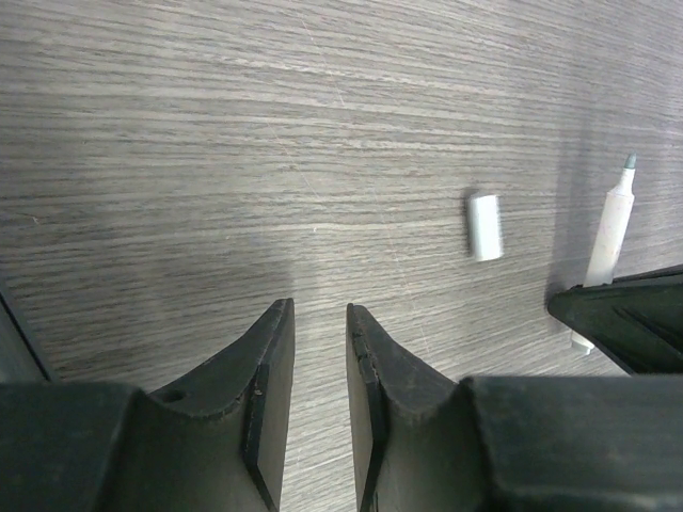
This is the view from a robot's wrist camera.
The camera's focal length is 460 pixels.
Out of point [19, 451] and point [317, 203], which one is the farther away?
Point [317, 203]
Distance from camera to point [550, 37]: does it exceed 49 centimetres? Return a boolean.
False
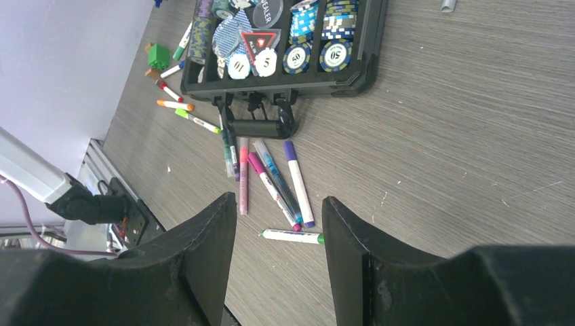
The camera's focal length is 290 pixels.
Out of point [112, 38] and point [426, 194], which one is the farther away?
Point [112, 38]
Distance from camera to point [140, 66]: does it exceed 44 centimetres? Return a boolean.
True
